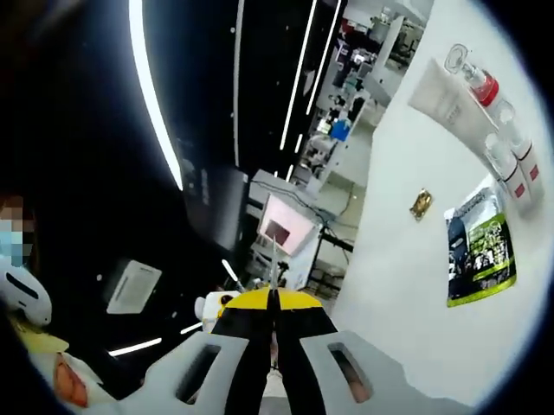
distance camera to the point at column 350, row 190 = 384.3cm
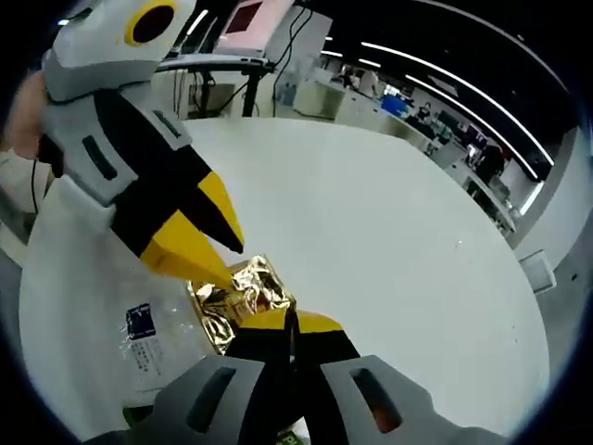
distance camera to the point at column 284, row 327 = 8.3cm
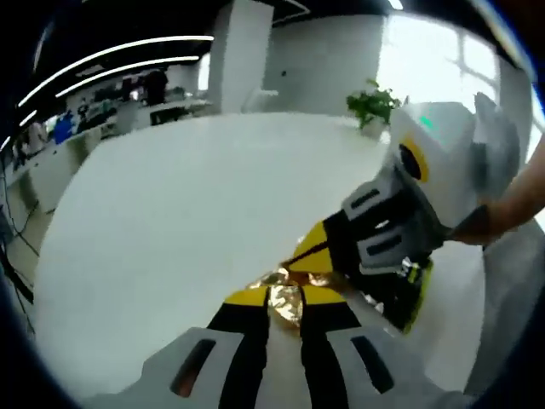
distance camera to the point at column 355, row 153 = 50.8cm
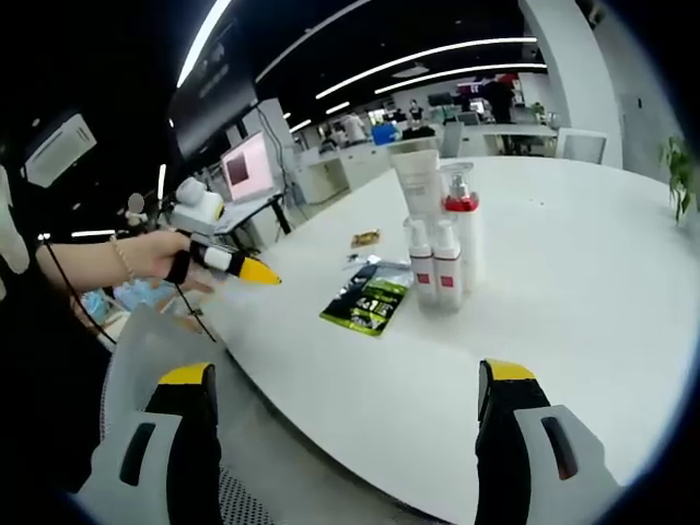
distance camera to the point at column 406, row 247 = 43.7cm
